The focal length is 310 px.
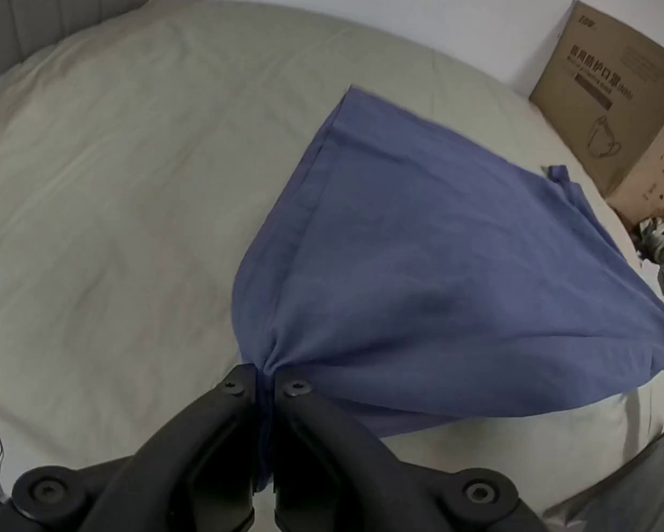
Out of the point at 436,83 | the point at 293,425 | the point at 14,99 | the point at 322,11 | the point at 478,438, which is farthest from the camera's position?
the point at 322,11

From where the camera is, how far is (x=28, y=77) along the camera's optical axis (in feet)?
0.883

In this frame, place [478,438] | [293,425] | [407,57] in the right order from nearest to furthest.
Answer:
[293,425] < [478,438] < [407,57]

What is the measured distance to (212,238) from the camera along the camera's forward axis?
22.6 centimetres

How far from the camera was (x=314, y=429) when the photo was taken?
0.074 meters

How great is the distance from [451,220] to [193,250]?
0.250 m

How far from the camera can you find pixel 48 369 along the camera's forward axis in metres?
0.132

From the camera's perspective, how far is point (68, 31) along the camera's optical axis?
1.259 ft

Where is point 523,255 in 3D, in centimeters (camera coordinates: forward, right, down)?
(32.2, 22.8, -0.7)

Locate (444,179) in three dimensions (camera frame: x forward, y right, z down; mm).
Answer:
(344, 138, -98)

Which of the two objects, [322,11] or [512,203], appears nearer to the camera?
[512,203]

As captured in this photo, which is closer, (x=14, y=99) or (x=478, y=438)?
(x=478, y=438)

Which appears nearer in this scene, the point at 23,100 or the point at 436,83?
the point at 23,100

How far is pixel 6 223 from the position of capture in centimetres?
16.1

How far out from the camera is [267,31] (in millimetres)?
544

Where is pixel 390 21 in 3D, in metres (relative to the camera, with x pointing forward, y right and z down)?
(0.816, 0.249, -0.815)

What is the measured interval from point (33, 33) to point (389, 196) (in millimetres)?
791

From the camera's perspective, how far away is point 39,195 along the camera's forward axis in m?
0.188

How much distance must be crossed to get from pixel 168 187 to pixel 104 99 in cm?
21.5

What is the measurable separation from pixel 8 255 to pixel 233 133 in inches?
10.33

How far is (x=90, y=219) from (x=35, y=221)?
0.059 metres

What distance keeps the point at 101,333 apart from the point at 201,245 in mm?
101

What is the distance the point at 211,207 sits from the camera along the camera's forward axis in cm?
24.1
